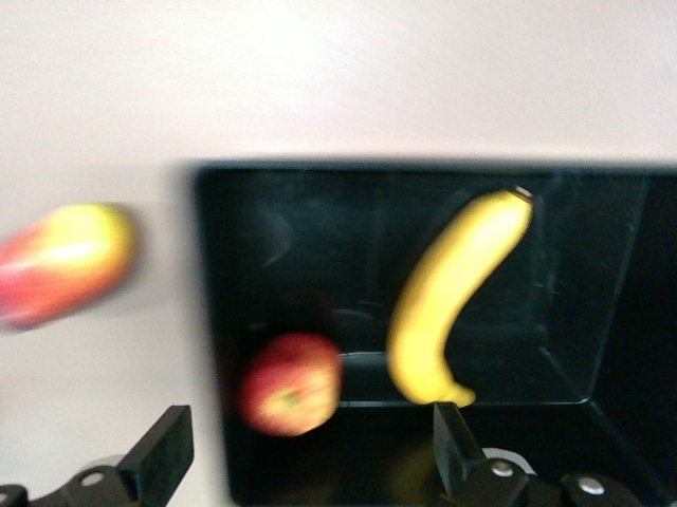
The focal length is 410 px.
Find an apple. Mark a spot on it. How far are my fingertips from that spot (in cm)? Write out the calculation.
Where the fingertips would meet: pixel (316, 412), depth ~ 16.4 cm
Apple: pixel (290, 383), depth ~ 29.9 cm
Forward = object depth - fingertip depth = 29.9 - 16.4 = 13.5 cm
Right of the fingertips ~ -2.7 cm
Down from the fingertips ~ 3.0 cm
Straight-line distance = sqrt(forward**2 + right**2 + down**2) = sqrt(13.5**2 + (-2.7)**2 + 3.0**2) = 14.1 cm
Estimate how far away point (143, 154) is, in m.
0.29
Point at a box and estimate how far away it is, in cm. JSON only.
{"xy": [592, 264], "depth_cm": 32.9}
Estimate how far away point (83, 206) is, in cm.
28.0
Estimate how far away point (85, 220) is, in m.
0.28
